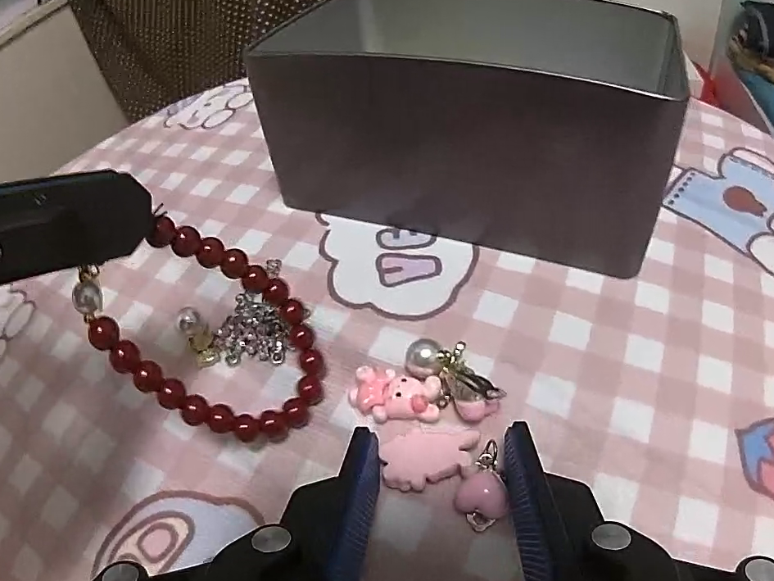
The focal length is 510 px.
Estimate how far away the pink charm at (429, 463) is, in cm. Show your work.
Real size ≈ 1.4 cm
Edges: (429, 431), (429, 483)
Size in the image = 483 - 431 = 52 px
Distance from the camera = focal length * real size / size in the image = 510 * 1.4 / 52 = 13.7 cm
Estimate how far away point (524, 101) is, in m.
0.129
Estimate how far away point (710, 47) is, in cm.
113.9
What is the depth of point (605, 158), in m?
0.134
